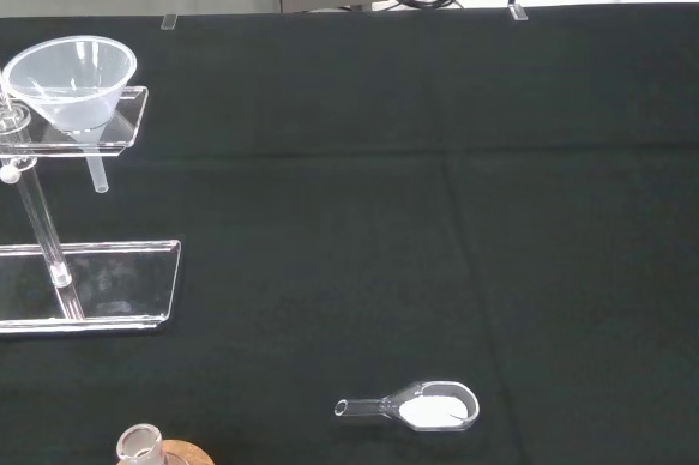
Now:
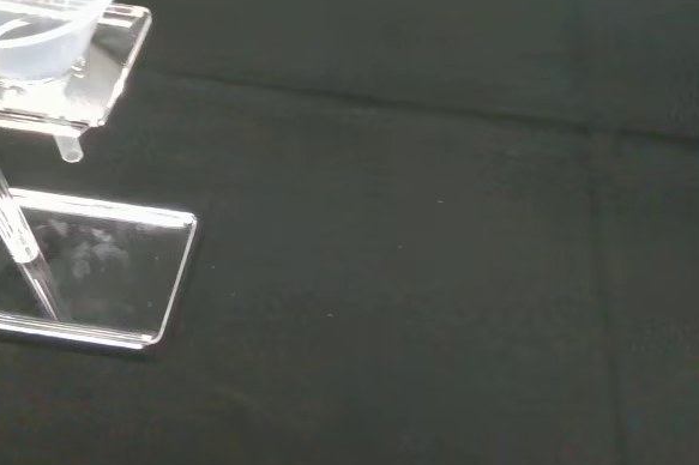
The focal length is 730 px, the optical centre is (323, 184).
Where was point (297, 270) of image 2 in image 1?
[256, 265]
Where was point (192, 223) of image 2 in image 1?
[178, 245]
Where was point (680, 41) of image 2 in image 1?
[500, 92]
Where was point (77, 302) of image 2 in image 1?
[105, 305]
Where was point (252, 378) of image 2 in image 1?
[236, 332]
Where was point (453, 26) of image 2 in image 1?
[342, 102]
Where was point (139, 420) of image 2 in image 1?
[162, 367]
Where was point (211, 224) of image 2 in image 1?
[189, 249]
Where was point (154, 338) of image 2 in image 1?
[164, 317]
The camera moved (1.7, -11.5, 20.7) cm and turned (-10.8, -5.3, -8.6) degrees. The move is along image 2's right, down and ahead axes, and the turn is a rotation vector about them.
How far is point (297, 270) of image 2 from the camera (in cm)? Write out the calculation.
Match in image 1: (256, 265)
Lens distortion: small
Without the rotation = (256, 265) rotated by (10.8, 5.3, 8.6) degrees = (323, 122)
Parallax in y = 122 - 270 = -148 px
Pixels from centre = 122 - 184 = -62 px
Depth = (focal length · move down - pixels from centre · move ahead) / parallax = (730 · (-11.5) - (-62) · 20.7) / (-148) = (-8395 - (-1283.4)) / (-148) = -7111.6 / (-148) = 48.1 cm
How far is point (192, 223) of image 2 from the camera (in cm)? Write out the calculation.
Match in image 1: (178, 245)
Lens distortion: small
Without the rotation = (178, 245) rotated by (10.8, 5.3, 8.6) degrees = (249, 90)
Parallax in y = 90 - 223 = -133 px
Pixels from centre = 90 - 184 = -94 px
Depth = (focal length · move down - pixels from centre · move ahead) / parallax = (730 · (-11.5) - (-94) · 20.7) / (-133) = (-8395 - (-1945.8)) / (-133) = -6449.2 / (-133) = 48.5 cm
